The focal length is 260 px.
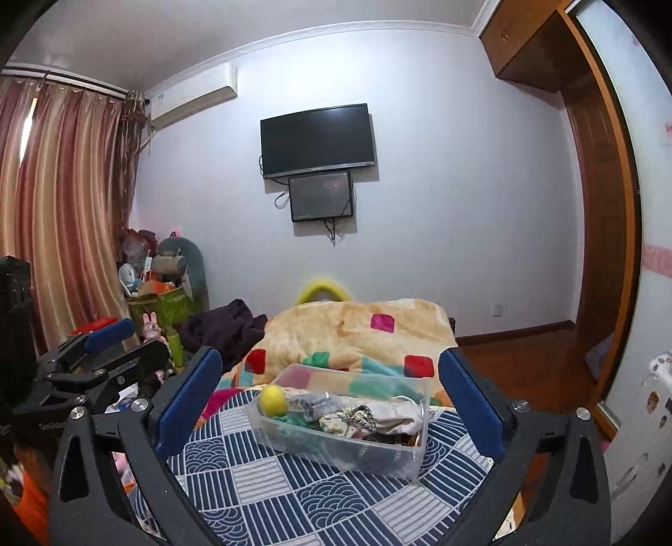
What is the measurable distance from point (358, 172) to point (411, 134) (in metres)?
0.45

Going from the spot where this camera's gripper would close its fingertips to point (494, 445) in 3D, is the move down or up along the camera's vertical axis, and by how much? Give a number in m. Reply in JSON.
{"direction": "down", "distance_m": 0.022}

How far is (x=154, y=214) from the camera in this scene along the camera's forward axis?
5.864 feet

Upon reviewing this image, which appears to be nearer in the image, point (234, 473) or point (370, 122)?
point (234, 473)

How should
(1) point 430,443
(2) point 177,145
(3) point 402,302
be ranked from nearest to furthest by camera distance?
1. (1) point 430,443
2. (3) point 402,302
3. (2) point 177,145

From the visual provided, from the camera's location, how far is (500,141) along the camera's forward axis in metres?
1.31

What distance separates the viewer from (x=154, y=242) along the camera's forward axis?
172.9 centimetres

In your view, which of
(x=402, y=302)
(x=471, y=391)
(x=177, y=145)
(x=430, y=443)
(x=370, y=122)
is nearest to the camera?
(x=471, y=391)

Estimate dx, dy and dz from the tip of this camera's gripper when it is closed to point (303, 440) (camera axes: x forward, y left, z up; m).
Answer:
(0.161, 0.033, -0.173)

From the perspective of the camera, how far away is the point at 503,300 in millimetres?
1556

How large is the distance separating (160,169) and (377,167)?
1739 millimetres

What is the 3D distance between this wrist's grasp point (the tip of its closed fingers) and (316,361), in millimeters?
643

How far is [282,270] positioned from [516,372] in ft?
5.55

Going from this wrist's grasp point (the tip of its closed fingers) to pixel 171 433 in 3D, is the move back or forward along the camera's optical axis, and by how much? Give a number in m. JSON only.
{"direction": "back", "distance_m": 0.063}

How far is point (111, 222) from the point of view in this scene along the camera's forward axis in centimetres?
150.7

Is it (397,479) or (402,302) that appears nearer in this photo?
(397,479)

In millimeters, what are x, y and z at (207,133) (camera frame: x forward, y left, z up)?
(1594, 914, 1107)

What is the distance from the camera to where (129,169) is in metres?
1.60

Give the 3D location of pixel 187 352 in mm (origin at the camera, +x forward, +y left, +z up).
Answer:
(968, 606, -315)

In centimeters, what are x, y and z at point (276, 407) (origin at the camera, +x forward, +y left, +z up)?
(33.2, 7.4, -18.2)

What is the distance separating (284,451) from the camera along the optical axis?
1.039 ft

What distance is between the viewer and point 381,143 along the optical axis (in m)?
1.46

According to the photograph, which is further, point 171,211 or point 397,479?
point 171,211

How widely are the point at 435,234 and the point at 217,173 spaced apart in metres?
1.56

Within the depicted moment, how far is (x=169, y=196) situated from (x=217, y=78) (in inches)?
39.82

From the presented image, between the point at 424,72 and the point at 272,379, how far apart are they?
2011 millimetres

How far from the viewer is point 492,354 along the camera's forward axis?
1.49 m
